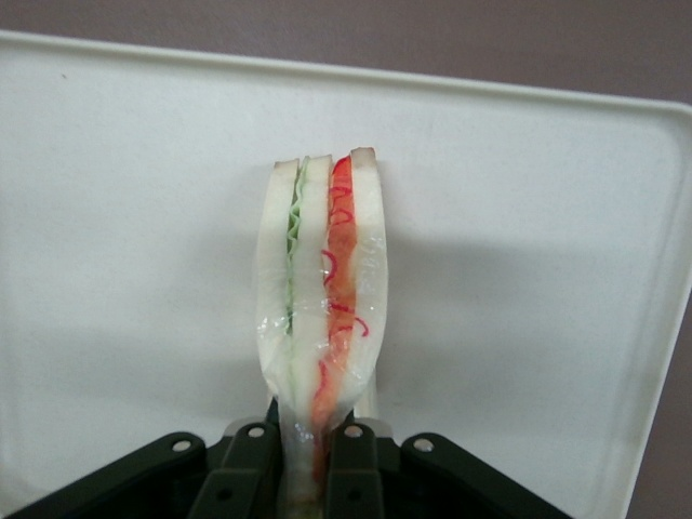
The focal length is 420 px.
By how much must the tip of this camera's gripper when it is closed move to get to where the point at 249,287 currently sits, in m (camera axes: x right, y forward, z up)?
(-0.041, 0.059, 0.041)

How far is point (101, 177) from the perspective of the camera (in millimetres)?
207

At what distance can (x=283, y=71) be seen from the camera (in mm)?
199

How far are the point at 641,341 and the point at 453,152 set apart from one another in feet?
0.496

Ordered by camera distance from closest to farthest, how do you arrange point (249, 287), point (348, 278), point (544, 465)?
point (348, 278)
point (249, 287)
point (544, 465)

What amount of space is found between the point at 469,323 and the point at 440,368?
3.0 cm

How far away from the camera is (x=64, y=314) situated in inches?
8.78

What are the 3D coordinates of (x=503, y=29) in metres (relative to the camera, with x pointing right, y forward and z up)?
(0.073, 0.198, 0.112)

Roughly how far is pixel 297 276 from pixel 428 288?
101mm

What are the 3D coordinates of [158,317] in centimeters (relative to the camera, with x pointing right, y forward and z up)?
(-10.3, 22.5, -2.8)

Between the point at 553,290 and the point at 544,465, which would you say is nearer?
the point at 553,290

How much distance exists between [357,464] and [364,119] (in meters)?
0.158

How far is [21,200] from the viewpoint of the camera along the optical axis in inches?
8.22

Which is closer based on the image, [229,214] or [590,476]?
[229,214]

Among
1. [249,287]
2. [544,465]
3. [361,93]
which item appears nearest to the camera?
[361,93]

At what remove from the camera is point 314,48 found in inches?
7.79

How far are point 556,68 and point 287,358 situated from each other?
18.7cm

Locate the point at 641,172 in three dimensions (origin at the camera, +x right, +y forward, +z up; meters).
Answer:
(0.150, 0.213, 0.048)

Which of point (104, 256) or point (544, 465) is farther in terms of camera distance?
point (544, 465)

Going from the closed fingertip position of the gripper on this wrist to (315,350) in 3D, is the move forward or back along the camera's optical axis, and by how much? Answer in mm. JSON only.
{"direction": "back", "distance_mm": 33}

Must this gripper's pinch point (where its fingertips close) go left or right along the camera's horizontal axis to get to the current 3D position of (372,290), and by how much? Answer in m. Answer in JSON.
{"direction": "right", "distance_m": 0.020}

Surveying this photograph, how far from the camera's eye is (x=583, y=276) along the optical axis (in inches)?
8.83

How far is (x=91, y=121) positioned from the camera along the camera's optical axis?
0.661 feet

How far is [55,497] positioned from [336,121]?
0.176 metres

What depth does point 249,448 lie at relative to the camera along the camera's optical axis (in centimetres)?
11.0

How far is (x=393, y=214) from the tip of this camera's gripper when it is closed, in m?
0.100

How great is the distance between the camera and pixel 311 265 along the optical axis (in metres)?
0.146
